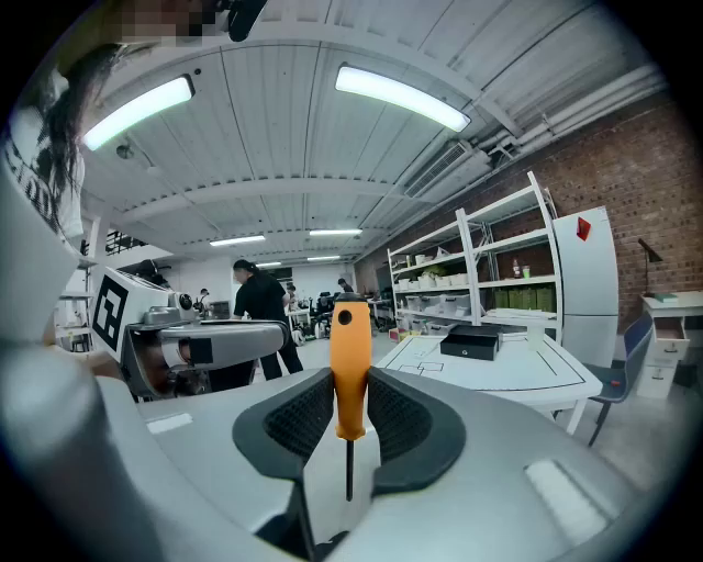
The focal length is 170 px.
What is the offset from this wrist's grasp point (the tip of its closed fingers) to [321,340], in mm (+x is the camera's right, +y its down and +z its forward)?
(-718, 1329, 3845)

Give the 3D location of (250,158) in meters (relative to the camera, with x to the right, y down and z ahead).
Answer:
(-1.264, -1.608, 1.616)

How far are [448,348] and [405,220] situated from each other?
4.115 meters

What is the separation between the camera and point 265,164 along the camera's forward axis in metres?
1.780

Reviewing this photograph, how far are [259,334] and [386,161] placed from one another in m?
2.756

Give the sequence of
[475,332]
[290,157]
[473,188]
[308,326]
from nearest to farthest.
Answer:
[475,332]
[290,157]
[473,188]
[308,326]

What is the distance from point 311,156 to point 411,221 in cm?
269.3

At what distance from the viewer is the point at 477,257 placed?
1864 mm

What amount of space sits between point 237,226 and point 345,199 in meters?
2.512

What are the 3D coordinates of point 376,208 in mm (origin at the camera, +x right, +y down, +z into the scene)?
(512, -1548, 3132)

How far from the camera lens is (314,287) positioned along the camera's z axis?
19.004ft

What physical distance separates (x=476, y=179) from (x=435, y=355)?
2.790m

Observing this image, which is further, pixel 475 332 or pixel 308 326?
pixel 308 326

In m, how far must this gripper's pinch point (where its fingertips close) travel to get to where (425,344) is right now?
0.903

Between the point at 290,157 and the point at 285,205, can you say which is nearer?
the point at 290,157

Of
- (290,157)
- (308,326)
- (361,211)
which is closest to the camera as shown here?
(290,157)

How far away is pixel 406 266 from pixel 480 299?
1672 mm

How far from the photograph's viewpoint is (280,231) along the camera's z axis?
13.142 ft

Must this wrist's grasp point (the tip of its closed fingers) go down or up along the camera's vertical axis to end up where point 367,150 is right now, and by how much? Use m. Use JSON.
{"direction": "up", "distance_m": 1.846}

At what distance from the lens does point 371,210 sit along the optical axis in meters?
3.619

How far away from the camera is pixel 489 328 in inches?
26.19

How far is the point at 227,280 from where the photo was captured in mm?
4430

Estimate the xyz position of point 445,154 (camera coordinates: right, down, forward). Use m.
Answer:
(1.218, -1.686, 1.635)

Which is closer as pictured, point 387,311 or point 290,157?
point 290,157

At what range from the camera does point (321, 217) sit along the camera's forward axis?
3.691m

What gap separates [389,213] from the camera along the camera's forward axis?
12.795 ft

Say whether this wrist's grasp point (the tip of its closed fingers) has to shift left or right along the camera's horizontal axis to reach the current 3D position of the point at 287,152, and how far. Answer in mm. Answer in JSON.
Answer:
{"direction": "left", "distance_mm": 789}
